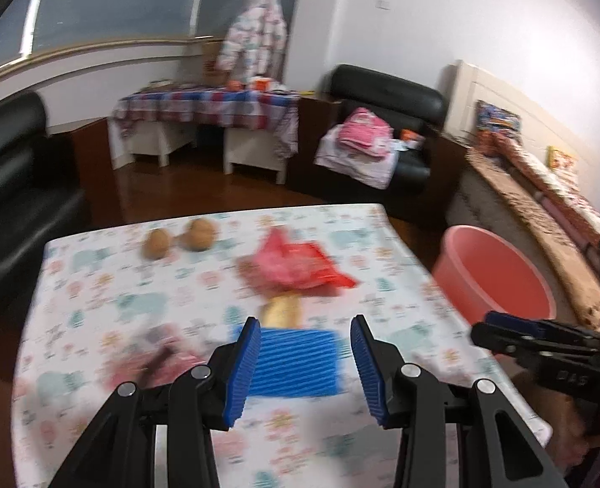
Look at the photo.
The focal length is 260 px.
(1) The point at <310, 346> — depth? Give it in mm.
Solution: Close to 193 mm.
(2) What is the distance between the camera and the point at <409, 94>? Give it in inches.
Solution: Maybe 55.1 in.
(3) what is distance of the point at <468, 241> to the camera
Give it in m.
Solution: About 0.383 m.
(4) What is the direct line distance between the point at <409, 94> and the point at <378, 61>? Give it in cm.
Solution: roughly 35.8 cm
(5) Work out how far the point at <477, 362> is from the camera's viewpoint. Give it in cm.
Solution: Maybe 20.7 cm.
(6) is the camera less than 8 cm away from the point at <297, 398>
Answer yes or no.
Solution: No
